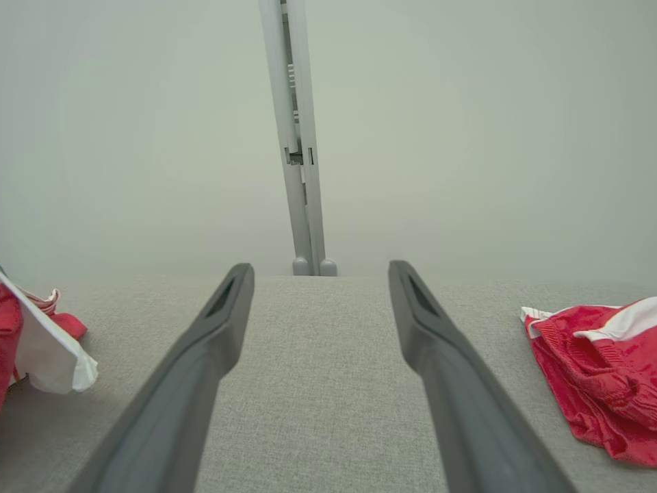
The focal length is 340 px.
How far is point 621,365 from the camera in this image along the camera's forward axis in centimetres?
26.0

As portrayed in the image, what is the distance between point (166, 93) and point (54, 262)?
2.129ft

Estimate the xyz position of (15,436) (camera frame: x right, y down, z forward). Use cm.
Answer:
(-27.4, 16.7, 27.0)

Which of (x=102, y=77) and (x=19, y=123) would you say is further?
(x=19, y=123)

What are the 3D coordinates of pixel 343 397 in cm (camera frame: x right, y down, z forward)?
(1.3, 13.0, 29.1)

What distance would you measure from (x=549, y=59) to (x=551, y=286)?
39.1 cm

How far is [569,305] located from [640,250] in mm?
450

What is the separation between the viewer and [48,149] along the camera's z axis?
0.78 meters

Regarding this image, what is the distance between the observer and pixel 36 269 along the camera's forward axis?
3.146 ft

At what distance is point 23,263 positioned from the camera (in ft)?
3.15

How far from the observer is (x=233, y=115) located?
689mm

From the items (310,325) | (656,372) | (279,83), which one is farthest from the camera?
(279,83)

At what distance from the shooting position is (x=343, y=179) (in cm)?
70.5

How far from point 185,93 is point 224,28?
0.499 feet

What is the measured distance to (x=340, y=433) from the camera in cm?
26.2

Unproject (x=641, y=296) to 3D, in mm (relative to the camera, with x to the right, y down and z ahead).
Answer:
(372, 60, 411)

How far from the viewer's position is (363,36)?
1.928 ft

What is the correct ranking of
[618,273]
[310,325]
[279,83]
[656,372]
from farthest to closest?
1. [618,273]
2. [279,83]
3. [310,325]
4. [656,372]

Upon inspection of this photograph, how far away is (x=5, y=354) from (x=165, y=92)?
0.63m

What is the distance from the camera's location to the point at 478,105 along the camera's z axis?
610 millimetres

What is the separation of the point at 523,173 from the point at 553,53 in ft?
0.66

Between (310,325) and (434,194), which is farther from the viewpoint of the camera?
(434,194)
